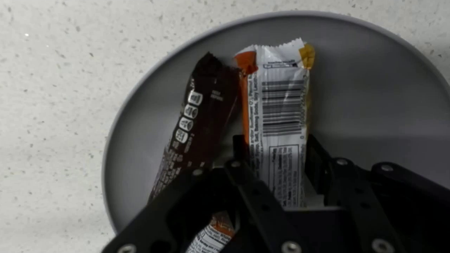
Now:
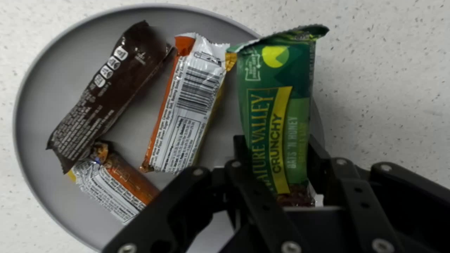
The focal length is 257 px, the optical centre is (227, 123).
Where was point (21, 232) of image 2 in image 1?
out of view
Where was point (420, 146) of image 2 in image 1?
out of view
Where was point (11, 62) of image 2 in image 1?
[85, 146]
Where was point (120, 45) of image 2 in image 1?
[191, 89]
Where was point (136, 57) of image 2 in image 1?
[212, 96]
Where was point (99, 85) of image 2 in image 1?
[182, 140]
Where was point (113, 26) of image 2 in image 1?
[174, 72]
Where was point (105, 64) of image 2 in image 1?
[182, 116]
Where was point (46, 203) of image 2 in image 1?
out of view
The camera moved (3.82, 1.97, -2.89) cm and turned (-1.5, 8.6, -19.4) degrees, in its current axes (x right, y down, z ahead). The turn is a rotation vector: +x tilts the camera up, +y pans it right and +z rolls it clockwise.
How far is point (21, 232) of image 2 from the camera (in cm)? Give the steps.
In image 1: out of view, so can't triangulate
Depth by eye ~ 27.6 cm
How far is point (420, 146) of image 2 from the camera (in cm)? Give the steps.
In image 1: out of view, so can't triangulate
Depth by eye ~ 24.0 cm
